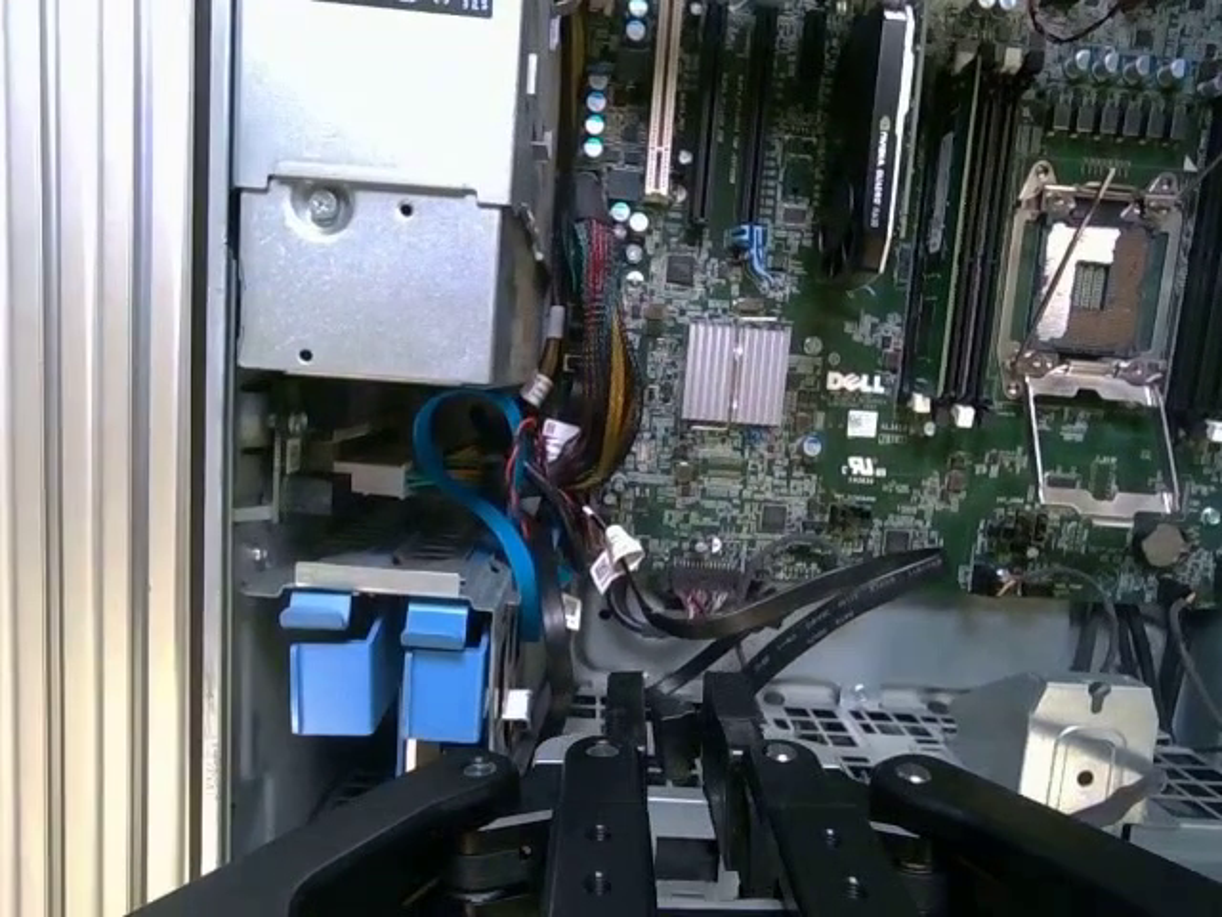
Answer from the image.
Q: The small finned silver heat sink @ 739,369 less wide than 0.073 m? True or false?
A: True
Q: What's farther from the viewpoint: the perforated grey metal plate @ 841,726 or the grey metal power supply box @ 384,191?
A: The perforated grey metal plate
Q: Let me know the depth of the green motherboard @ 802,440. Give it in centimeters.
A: 33.1 cm
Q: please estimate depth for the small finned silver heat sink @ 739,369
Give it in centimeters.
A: 32.2 cm
